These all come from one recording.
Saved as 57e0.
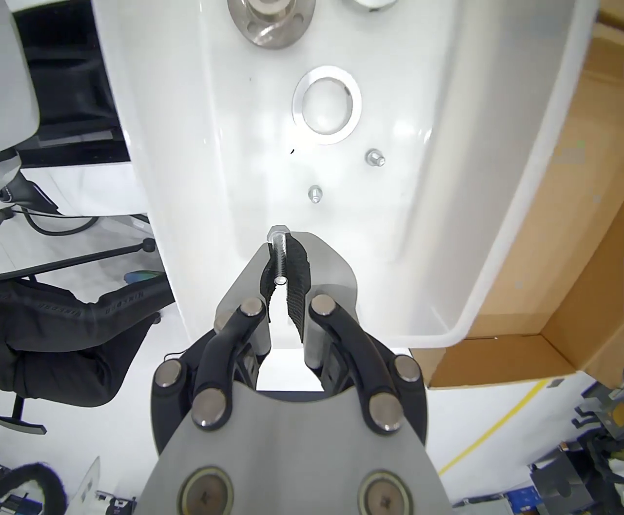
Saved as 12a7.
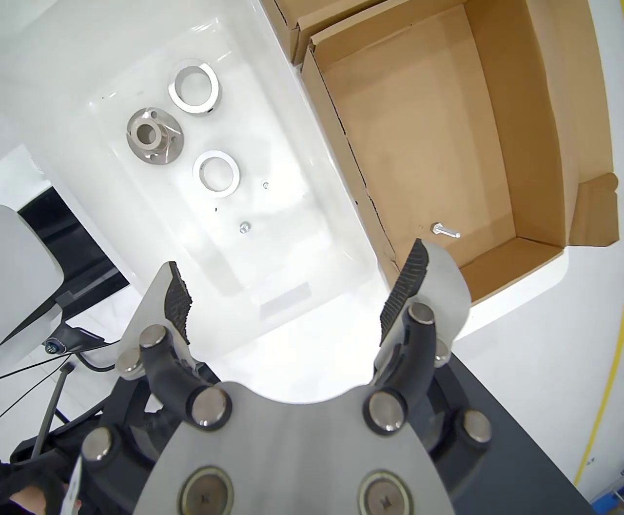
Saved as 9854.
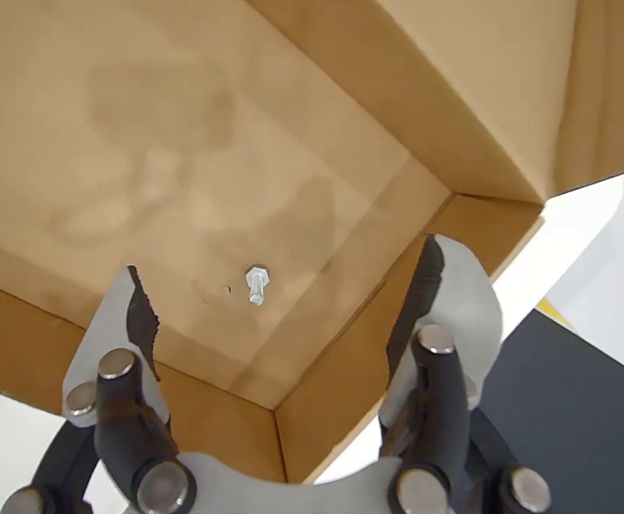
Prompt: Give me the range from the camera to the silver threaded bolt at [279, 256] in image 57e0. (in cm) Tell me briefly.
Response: Looks like 12.5 cm.

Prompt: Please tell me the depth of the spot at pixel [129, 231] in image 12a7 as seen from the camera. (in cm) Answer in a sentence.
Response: That's 27.6 cm.

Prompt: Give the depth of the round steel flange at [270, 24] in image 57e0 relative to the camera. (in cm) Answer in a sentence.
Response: It's 13.8 cm away.

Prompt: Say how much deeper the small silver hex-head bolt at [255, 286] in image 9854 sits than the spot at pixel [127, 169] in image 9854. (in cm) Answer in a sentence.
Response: The gap is 3.2 cm.

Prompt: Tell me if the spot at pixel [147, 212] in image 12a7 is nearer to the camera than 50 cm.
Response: Yes.

